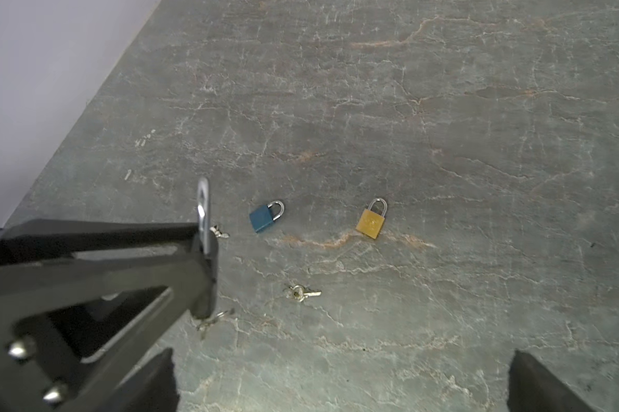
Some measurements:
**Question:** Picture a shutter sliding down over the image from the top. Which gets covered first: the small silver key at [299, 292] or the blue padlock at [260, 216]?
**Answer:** The blue padlock

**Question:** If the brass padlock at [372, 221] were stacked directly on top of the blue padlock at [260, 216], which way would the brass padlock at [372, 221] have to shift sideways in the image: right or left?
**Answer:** Left

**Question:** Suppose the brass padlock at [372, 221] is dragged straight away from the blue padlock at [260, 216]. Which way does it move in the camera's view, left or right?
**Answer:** Right

